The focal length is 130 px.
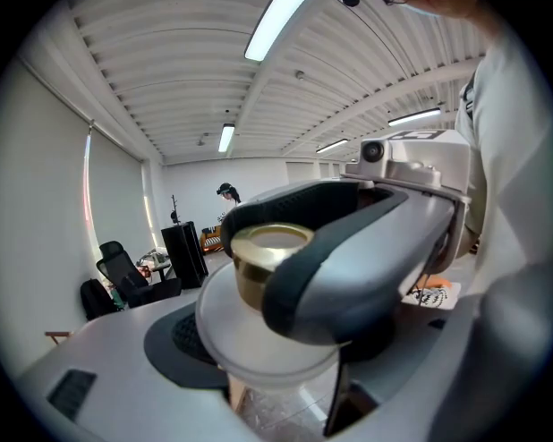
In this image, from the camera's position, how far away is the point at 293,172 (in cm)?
499.9

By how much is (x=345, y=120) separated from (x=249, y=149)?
296.4cm

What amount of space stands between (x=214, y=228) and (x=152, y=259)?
217.9 centimetres

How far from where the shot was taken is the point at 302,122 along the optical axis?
111.33 inches

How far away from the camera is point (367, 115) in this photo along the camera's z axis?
241.5 centimetres

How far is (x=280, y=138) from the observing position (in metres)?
3.630

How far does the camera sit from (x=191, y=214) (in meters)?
3.570

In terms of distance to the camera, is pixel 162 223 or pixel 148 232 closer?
pixel 148 232

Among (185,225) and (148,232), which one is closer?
(185,225)

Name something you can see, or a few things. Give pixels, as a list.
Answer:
- bottle (266,254)

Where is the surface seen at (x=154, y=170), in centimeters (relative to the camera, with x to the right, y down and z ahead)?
(-297.4, -125.9, 250.8)

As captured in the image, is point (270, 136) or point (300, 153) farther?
point (300, 153)

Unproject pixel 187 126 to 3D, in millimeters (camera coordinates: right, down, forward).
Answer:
(-1779, -1919, 2101)

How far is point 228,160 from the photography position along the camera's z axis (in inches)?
155.04

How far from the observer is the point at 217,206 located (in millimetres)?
3920

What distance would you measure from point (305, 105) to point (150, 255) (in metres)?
4.119

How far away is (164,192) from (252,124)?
2946mm

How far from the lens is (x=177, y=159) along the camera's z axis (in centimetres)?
319.5
